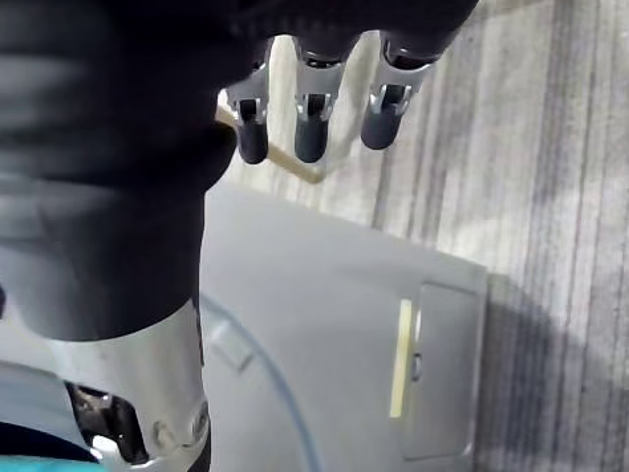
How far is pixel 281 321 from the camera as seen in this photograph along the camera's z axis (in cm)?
25.0

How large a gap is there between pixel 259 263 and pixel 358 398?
0.426 feet

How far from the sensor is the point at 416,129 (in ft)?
1.841

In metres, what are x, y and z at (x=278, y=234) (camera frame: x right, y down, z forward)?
(-0.024, -0.001, 0.259)

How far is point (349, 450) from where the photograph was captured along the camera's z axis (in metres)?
0.280

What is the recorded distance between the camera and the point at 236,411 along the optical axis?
0.223 meters

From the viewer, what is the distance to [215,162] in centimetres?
6.3

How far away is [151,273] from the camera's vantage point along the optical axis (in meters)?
0.060

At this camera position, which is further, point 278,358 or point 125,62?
point 278,358

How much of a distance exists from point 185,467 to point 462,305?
36.6 cm

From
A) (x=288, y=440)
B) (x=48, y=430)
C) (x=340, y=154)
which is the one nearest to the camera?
(x=48, y=430)

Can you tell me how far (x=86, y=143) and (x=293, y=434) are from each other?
24.4 cm

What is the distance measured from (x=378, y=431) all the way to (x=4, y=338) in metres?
0.255

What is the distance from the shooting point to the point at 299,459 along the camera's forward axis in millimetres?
250

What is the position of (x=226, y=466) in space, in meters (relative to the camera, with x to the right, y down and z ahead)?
(-0.049, 0.130, 0.216)

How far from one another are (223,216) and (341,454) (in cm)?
18.3

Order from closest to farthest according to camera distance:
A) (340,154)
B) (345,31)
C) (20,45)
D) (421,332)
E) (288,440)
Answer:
(20,45)
(345,31)
(288,440)
(421,332)
(340,154)

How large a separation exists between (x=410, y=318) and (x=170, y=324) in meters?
0.298

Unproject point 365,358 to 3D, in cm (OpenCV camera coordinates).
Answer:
(3.8, 9.1, 29.8)

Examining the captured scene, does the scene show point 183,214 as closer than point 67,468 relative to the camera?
Yes

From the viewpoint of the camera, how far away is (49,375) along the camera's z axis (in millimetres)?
165

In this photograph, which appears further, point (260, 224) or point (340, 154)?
point (340, 154)

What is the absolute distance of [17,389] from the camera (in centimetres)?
15.8
